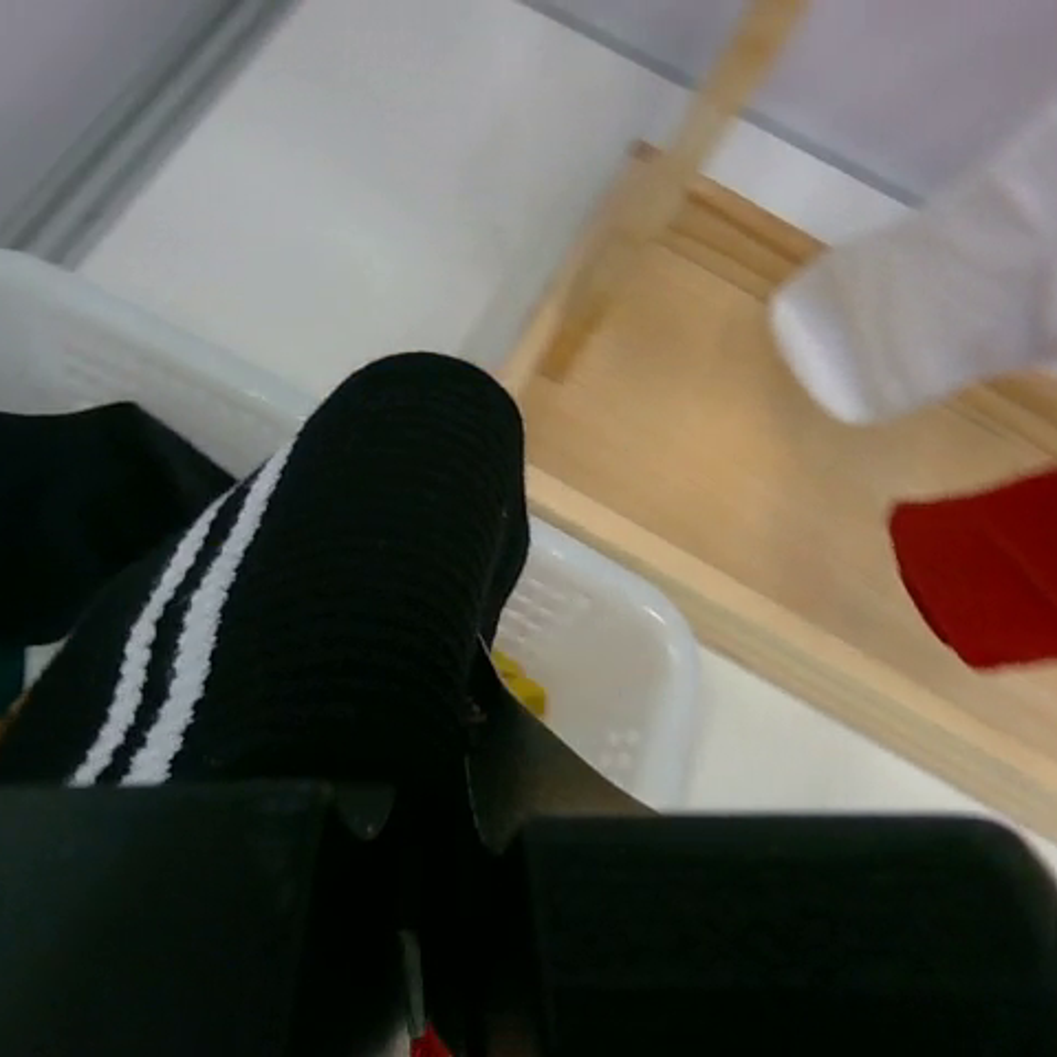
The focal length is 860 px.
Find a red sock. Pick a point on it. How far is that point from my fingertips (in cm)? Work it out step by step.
Where the fingertips would meet: pixel (437, 640), depth ≈ 14.9 cm
Red sock: pixel (1016, 567), depth ≈ 29.7 cm
Forward = object depth − fingertip depth = 29.7 − 14.9 = 14.8 cm
Right of the fingertips ≈ 20.3 cm
Down from the fingertips ≈ -0.6 cm
Distance = √(forward² + right² + down²) = √(14.8² + 20.3² + (-0.6)²) = 25.1 cm
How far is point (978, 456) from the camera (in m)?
0.515
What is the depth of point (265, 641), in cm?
8.9
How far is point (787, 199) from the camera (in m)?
0.567
